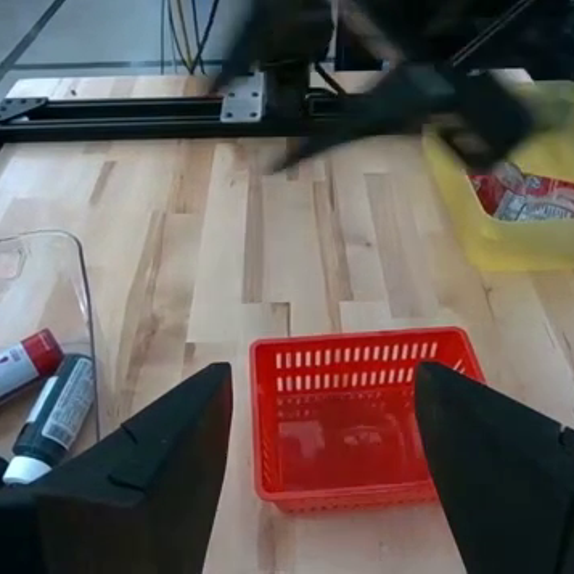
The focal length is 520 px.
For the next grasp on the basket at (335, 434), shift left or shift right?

Right.

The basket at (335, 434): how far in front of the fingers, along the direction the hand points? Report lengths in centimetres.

21.8 centimetres.

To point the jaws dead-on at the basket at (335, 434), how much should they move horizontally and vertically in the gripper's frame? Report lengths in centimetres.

Right by 3.0 centimetres / down by 16.9 centimetres.

